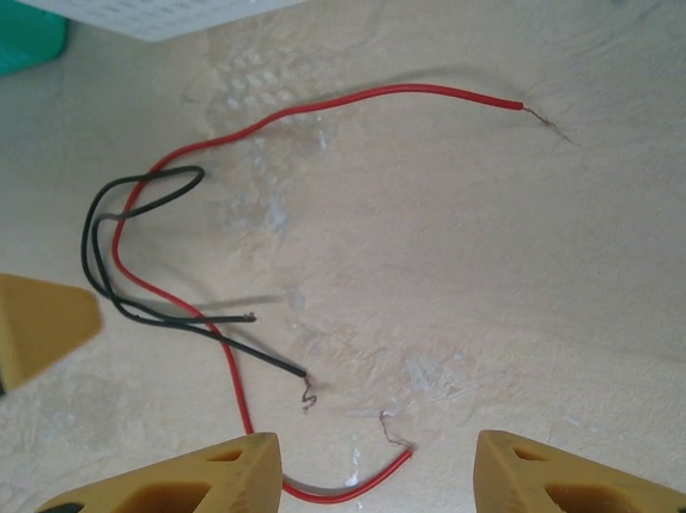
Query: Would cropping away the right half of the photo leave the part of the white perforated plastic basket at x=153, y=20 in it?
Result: Yes
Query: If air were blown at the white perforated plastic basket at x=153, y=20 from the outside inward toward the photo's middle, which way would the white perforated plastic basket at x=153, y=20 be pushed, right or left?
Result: Right
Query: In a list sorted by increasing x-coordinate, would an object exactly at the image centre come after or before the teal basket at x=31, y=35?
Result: After
